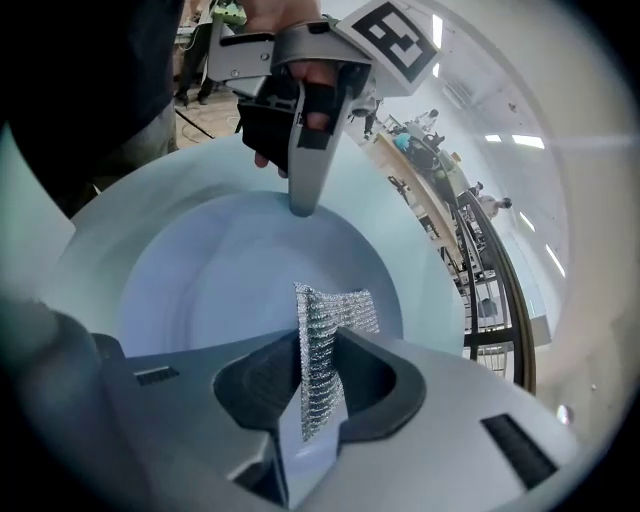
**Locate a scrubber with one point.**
<319, 361>

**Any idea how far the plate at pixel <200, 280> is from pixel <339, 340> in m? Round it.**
0.12 m

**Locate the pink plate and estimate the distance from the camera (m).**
Not in frame

